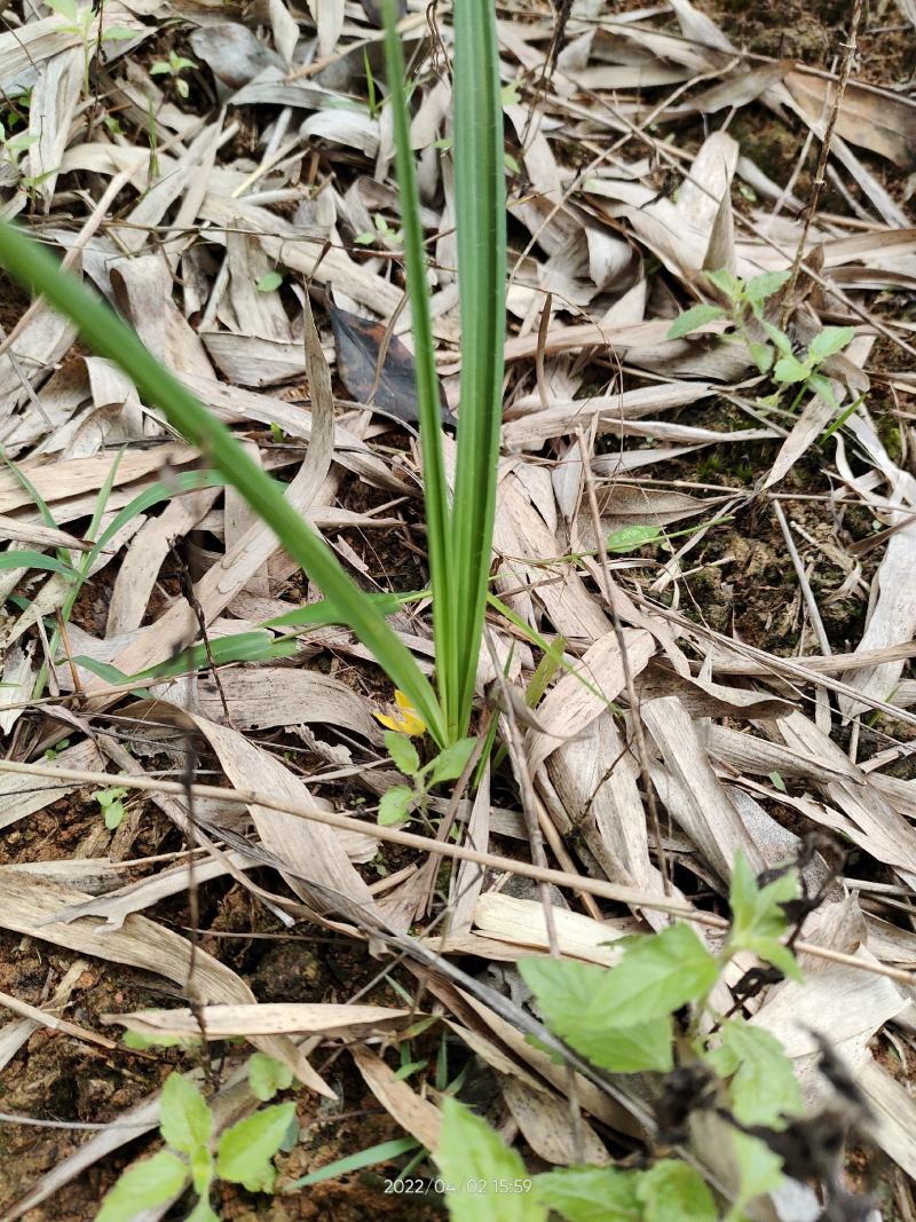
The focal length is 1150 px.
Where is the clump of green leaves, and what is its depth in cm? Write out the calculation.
Location: (768, 333)
Edges: (708, 277), (837, 404)
Size in the image = √((837 − 708)² + (404 − 277)²) = 181 px
Real size ≈ 10.5 cm
Depth = focal length × real size / size in the image = 1150 × 10.5 / 181 = 66.7 cm
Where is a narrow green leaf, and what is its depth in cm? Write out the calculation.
Location: (357, 1161)
Edges: (286, 1189), (418, 1142)
Size in the image = √((418 − 286)² + (1189 − 1142)²) = 140 px
Real size ≈ 5.1 cm
Depth = focal length × real size / size in the image = 1150 × 5.1 / 140 = 41.9 cm
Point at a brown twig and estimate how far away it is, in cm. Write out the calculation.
Location: (626, 667)
Edges: (579, 435), (666, 893)
Size in the image = √((666 − 579)² + (893 − 435)²) = 466 px
Real size ≈ 19.1 cm
Depth = focal length × real size / size in the image = 1150 × 19.1 / 466 = 47.1 cm
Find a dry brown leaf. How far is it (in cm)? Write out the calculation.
Location: (262, 1019)
Edges: (104, 1022), (409, 1017)
Size in the image = √((409 − 104)² + (1022 − 1017)²) = 305 px
Real size ≈ 11.5 cm
Depth = focal length × real size / size in the image = 1150 × 11.5 / 305 = 43.4 cm
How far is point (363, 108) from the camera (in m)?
0.801
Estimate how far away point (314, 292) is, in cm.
71.8
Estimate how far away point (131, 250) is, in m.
0.712
